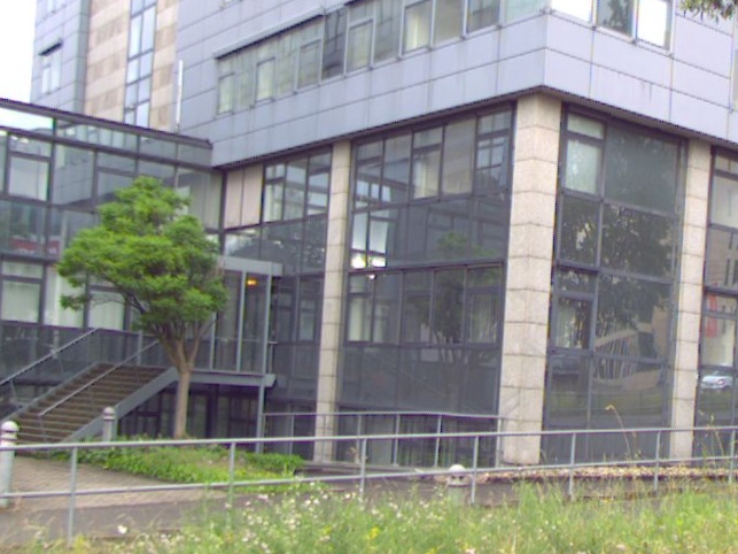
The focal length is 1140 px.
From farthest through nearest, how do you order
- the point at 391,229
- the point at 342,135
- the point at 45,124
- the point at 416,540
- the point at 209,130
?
1. the point at 209,130
2. the point at 45,124
3. the point at 342,135
4. the point at 391,229
5. the point at 416,540

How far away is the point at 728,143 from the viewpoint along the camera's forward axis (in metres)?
27.6

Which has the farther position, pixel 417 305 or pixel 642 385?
pixel 417 305

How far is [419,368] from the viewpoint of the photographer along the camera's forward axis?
88.9 ft

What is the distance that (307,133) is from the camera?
3144 cm

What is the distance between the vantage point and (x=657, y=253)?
2619cm

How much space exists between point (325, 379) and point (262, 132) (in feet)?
25.1

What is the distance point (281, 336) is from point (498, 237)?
9712mm

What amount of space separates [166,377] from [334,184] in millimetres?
6629

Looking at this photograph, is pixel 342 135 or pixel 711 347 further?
pixel 342 135

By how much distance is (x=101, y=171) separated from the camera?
129 feet

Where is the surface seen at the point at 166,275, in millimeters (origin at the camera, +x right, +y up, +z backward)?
(-4387, 4, -25529)

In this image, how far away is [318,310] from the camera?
102 ft

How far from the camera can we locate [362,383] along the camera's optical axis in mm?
29053

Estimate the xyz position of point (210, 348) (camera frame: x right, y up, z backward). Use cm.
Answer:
(-429, -192, -3144)

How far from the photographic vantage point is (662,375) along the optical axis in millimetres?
26262

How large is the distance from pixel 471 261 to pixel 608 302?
3219 millimetres

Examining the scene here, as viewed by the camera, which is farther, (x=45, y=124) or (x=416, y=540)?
(x=45, y=124)

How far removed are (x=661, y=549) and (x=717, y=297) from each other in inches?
844

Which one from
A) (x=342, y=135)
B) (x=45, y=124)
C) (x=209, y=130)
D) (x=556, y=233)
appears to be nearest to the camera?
(x=556, y=233)

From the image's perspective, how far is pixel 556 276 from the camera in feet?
79.9

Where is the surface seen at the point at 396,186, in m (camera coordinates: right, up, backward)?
(0.81, 2.40, -32.35)

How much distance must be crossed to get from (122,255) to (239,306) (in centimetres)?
665
